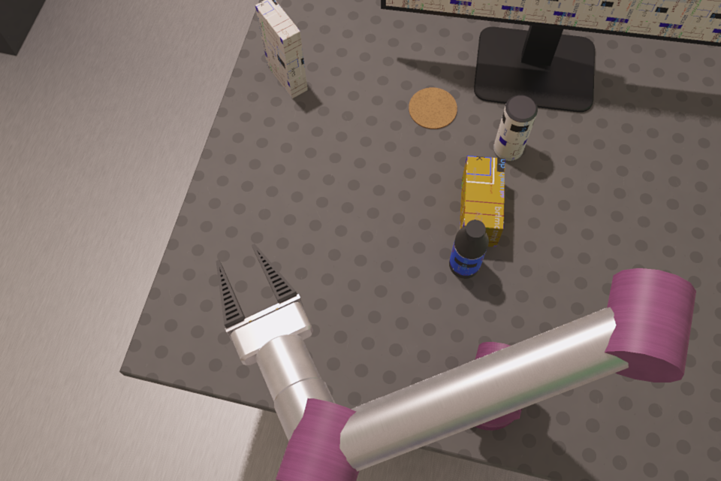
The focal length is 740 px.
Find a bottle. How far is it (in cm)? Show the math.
Location: (469, 249)
Edge pixels: (454, 243), (484, 254)
Size in pixels = √((484 − 454)² + (254 − 243)²) = 32 px
Physical size ≈ 5.0 cm
Distance from the camera = focal length × physical size ÷ size in pixels = 740 × 5.0 ÷ 32 = 115.6 cm
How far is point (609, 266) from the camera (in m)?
1.248
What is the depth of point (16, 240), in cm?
216.5
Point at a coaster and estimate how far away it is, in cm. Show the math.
Location: (432, 108)
Edge pixels: (408, 108), (457, 108)
Size in pixels = 457 − 408 = 49 px
Physical size ≈ 8.9 cm
Distance from the camera = focal length × physical size ÷ size in pixels = 740 × 8.9 ÷ 49 = 134.4 cm
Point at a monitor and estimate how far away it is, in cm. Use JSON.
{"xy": [574, 55], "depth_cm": 141.1}
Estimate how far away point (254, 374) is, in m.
1.181
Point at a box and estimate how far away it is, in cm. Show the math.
Location: (484, 195)
Edge pixels: (461, 200), (503, 202)
Size in pixels = √((503 − 461)² + (202 − 200)²) = 42 px
Physical size ≈ 6.8 cm
Distance from the camera = focal length × physical size ÷ size in pixels = 740 × 6.8 ÷ 42 = 119.8 cm
